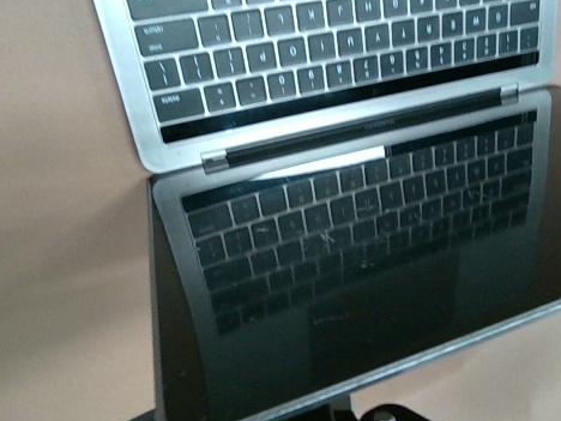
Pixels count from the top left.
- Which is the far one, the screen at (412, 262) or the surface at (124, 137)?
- The surface at (124, 137)
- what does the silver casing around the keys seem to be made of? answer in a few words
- metal, probably aluminum
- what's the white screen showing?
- the screen is black, just showing reflections
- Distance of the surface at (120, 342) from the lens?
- 12.7 inches
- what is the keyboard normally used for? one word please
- typing
